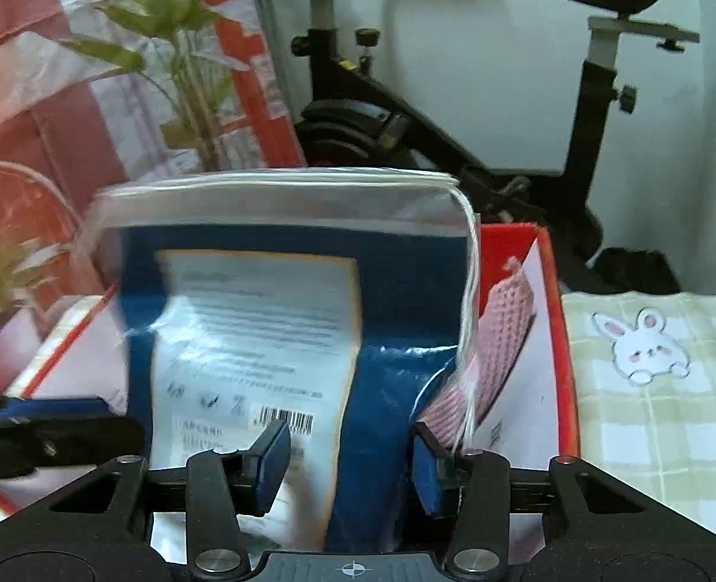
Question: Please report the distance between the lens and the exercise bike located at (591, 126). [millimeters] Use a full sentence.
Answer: The estimated depth of the exercise bike located at (591, 126) from the camera is 670 millimeters.

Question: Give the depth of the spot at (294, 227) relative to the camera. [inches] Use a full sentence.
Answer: The spot at (294, 227) lies at roughly 5.9 inches from the camera.

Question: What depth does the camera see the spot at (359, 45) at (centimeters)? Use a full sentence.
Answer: In this image, the depth of the spot at (359, 45) is roughly 85.1 centimeters.

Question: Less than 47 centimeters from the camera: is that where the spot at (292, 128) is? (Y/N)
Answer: N

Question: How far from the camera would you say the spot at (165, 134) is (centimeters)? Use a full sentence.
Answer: The spot at (165, 134) lies at roughly 68.0 centimeters from the camera.

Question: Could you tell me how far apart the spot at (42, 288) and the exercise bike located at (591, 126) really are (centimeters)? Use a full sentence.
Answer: distance from the spot at (42, 288) to the exercise bike located at (591, 126) is roughly 95.0 centimeters

